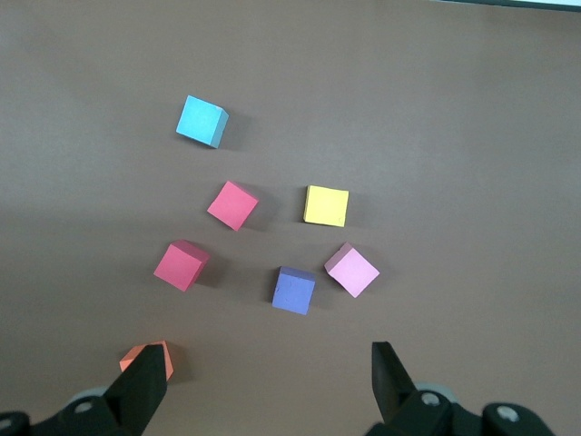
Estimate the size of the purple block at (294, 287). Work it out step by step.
Actual span ~ 7.0 cm
Edges: (289, 310), (299, 269)
Span in pixels = sqrt((299 - 289)**2 + (310 - 269)**2) = 42 px
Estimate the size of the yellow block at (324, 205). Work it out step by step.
Actual span ~ 6.4 cm
Edges: (306, 203), (346, 208)
Span in pixels = sqrt((346 - 306)**2 + (208 - 203)**2) = 40 px
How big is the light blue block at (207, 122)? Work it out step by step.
Actual span ~ 6.9 cm
Edges: (182, 113), (223, 129)
Span in pixels = sqrt((223 - 182)**2 + (129 - 113)**2) = 44 px
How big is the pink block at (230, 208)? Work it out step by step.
Actual span ~ 6.0 cm
Edges: (222, 221), (243, 190)
Span in pixels = sqrt((243 - 222)**2 + (221 - 190)**2) = 37 px
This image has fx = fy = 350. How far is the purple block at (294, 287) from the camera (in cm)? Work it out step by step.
Distance = focal length * actual span / span in pixels = 350 * 7.0 / 42 = 58.3 cm
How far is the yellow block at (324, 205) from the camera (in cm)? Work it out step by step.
Distance = focal length * actual span / span in pixels = 350 * 6.4 / 40 = 56.0 cm
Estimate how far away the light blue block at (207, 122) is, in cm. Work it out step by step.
Distance = focal length * actual span / span in pixels = 350 * 6.9 / 44 = 54.9 cm
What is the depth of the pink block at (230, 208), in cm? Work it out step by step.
Distance = focal length * actual span / span in pixels = 350 * 6.0 / 37 = 56.8 cm
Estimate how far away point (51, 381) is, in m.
0.646
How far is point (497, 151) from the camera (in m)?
0.615
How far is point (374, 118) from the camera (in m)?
0.609
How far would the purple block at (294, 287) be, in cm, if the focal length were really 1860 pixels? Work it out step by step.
Distance = focal length * actual span / span in pixels = 1860 * 7.0 / 42 = 310.0 cm
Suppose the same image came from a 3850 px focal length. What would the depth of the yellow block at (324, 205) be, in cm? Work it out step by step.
Distance = focal length * actual span / span in pixels = 3850 * 6.4 / 40 = 616.0 cm
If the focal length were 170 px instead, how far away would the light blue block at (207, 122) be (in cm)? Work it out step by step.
Distance = focal length * actual span / span in pixels = 170 * 6.9 / 44 = 26.7 cm
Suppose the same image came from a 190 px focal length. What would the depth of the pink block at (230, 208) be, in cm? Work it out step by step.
Distance = focal length * actual span / span in pixels = 190 * 6.0 / 37 = 30.8 cm
